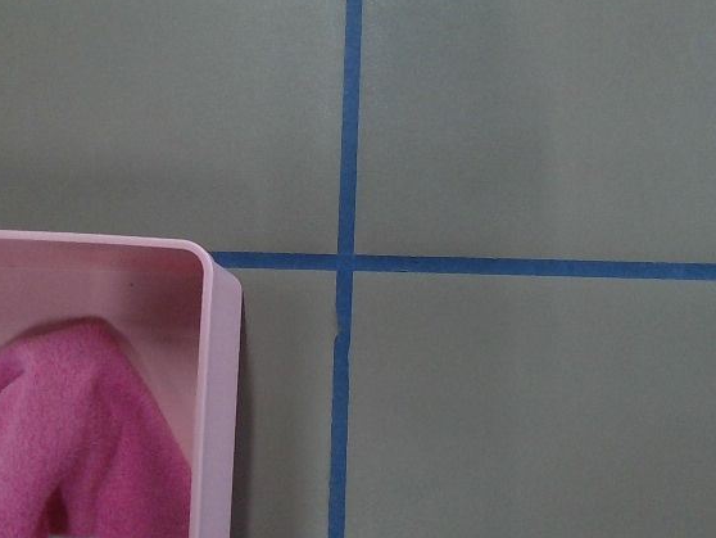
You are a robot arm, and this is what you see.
Distance from the spot at pixel (344, 482) to the spot at pixel (479, 109) in millimetres?
245 mm
Tell me the distance from the viewpoint to the spot at pixel (137, 222). Use millimetres.
374 mm
Tell me the distance from the viewpoint to the spot at pixel (598, 267). Use millimetres.
366 mm
depth from camera for the spot at pixel (425, 36)
Use millimetres.
377 mm
Along the viewing direction, how far away is the spot at pixel (28, 269) in millimetres?
372 mm
How much distance separates the camera from the spot at pixel (479, 109) in millimetres?
373 mm
